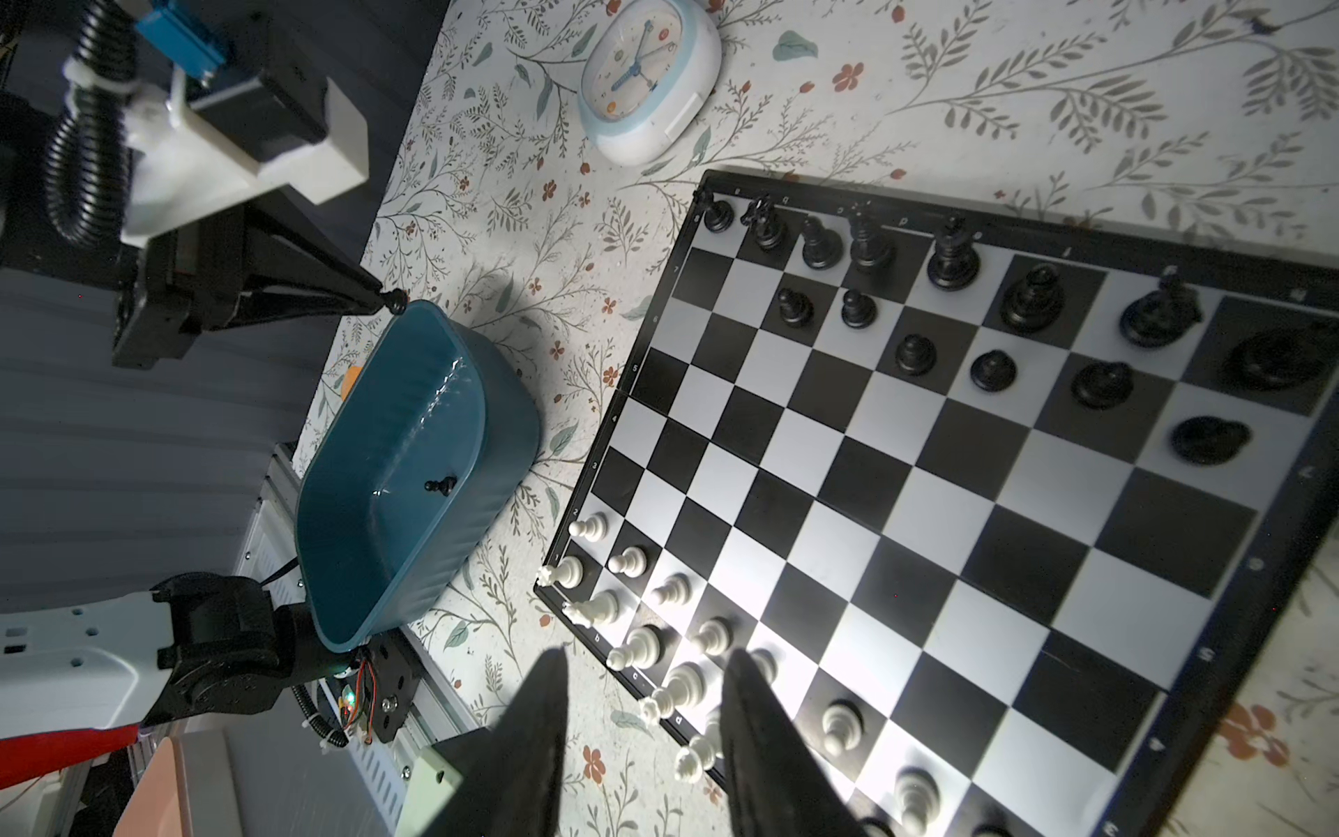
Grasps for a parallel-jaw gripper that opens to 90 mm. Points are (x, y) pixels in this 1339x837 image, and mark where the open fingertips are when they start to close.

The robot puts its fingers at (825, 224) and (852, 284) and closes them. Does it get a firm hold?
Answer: No

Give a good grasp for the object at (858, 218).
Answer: [[831, 269], [912, 229]]

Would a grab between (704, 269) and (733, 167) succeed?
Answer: Yes

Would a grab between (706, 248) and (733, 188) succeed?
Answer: Yes

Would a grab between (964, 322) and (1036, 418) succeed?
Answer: Yes

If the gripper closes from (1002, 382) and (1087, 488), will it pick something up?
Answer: No

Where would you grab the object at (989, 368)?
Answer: [[960, 331], [1029, 414]]

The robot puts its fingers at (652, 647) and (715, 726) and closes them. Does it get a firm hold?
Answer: No

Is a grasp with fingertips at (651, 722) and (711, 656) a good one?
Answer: Yes

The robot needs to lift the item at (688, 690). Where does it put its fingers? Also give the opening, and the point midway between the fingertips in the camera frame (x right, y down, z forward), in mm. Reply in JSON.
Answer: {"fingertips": [[653, 727], [713, 657]], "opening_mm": 52, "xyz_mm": [18, 137, 240]}

